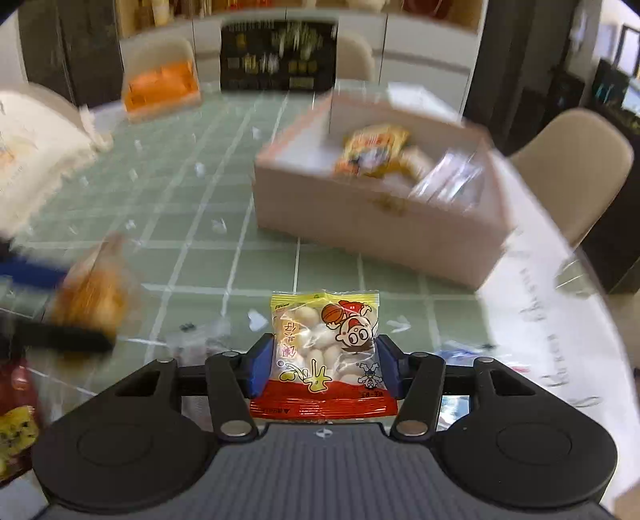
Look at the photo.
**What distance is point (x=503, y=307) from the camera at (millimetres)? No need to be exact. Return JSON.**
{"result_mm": 210}

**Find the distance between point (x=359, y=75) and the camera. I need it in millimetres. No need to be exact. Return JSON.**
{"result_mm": 729}

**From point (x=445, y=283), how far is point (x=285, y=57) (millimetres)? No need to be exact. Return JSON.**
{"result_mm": 500}

